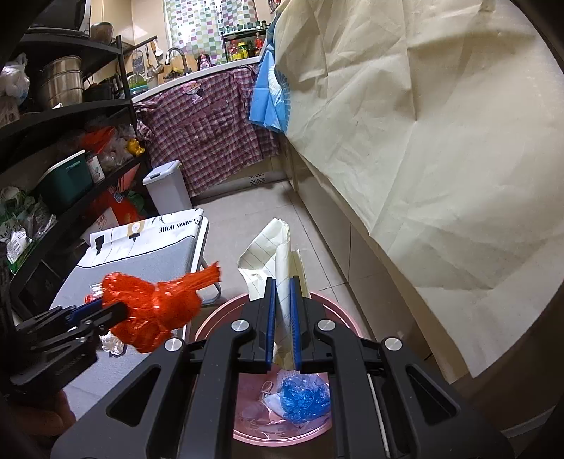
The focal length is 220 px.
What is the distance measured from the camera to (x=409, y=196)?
12.4 cm

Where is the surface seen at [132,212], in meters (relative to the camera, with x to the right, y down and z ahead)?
(-0.803, -0.104, 0.956)

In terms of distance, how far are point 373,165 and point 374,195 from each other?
30mm

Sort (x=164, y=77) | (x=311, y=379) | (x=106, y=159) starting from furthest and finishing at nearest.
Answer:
(x=164, y=77) > (x=106, y=159) > (x=311, y=379)

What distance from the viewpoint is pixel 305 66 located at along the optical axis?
0.976 ft

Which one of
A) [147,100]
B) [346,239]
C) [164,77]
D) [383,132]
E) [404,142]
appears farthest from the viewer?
[164,77]

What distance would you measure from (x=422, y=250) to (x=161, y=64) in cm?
206.8

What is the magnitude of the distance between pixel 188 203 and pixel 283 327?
1298 mm

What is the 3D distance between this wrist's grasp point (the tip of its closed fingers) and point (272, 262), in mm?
28

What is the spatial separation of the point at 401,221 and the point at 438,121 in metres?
0.07

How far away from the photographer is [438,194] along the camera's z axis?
0.10m

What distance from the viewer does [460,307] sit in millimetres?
75

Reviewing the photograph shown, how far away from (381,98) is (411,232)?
0.12 m

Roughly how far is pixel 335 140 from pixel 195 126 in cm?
113.0

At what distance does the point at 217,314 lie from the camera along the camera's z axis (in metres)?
0.32

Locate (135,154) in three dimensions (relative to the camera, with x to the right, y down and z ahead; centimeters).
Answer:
(-89.5, -46.9, 103.7)

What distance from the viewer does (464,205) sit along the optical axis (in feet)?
0.25

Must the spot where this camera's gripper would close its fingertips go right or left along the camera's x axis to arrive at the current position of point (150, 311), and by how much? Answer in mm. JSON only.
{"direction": "left", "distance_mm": 124}

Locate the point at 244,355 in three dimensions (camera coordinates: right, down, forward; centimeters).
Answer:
(-1.3, 4.2, 6.5)

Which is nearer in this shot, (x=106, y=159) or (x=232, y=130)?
(x=106, y=159)

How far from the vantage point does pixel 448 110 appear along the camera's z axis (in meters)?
0.08

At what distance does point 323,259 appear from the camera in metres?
0.79

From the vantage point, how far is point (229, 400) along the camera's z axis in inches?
1.69

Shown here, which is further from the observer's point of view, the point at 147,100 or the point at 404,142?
the point at 147,100

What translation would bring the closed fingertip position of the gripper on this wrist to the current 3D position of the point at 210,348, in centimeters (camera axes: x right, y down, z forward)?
(-2.5, 0.2, -6.7)

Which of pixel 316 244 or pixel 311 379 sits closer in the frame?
pixel 311 379

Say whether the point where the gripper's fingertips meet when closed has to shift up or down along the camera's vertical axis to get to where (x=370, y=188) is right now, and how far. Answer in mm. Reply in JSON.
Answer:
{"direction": "up", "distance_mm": 74}
